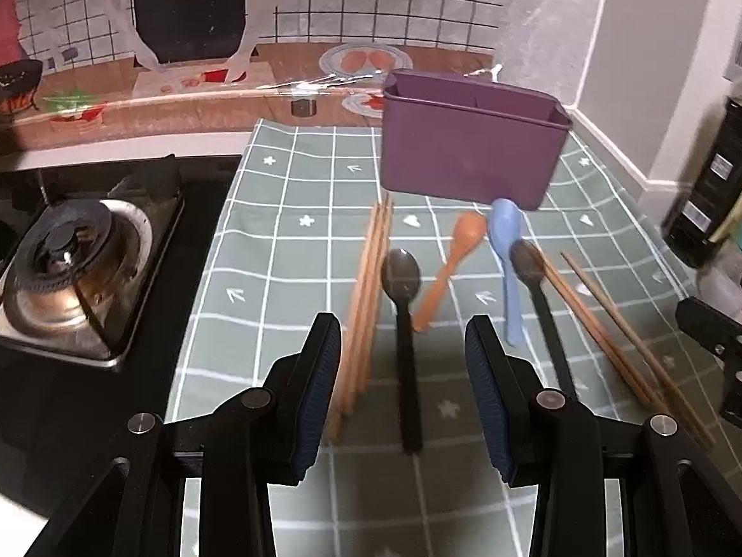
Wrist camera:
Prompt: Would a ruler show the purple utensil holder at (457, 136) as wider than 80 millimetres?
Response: yes

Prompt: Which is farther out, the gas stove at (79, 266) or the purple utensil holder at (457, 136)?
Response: The purple utensil holder, by depth.

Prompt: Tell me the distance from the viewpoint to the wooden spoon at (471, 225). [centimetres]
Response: Roughly 37 centimetres from the viewpoint.

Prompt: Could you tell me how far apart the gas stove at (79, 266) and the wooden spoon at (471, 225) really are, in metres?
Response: 0.35 metres

